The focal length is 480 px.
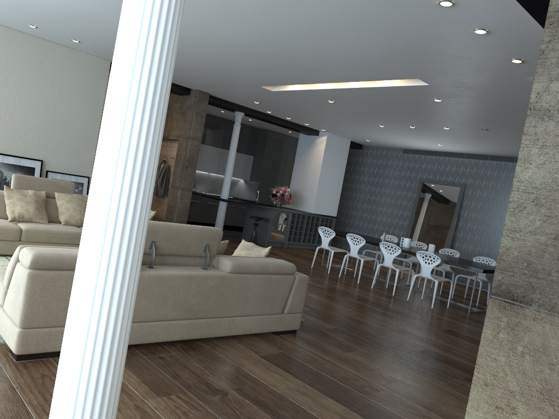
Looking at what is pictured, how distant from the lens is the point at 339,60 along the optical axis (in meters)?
5.74

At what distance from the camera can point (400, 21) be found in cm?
421

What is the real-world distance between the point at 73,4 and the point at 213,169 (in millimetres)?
7841

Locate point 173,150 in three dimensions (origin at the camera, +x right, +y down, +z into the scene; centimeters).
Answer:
(-220, -124, 1010)

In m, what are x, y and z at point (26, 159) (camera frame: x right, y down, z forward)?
(-3.96, -0.78, 7.58)

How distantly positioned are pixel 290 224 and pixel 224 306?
778 centimetres

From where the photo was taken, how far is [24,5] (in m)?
5.88

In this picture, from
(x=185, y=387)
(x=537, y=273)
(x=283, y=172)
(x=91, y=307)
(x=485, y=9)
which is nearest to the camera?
(x=91, y=307)

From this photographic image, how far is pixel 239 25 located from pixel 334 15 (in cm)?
123

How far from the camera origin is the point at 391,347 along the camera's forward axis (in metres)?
4.88

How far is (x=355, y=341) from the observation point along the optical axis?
16.0 ft

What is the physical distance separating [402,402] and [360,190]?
1021cm

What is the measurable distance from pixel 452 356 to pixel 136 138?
181 inches

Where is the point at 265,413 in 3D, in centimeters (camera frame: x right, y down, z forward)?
(-9, 125, 296)

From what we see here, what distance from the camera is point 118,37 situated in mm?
1306

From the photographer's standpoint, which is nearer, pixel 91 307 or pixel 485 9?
pixel 91 307

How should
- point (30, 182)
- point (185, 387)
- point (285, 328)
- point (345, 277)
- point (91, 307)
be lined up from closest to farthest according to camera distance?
point (91, 307) < point (185, 387) < point (285, 328) < point (30, 182) < point (345, 277)

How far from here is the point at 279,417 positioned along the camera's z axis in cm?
295

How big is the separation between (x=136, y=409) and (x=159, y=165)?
8002 mm

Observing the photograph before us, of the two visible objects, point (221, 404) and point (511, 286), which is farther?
point (221, 404)

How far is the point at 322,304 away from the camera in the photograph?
20.7 ft

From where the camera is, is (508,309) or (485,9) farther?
(485,9)

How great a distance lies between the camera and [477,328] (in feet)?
21.6
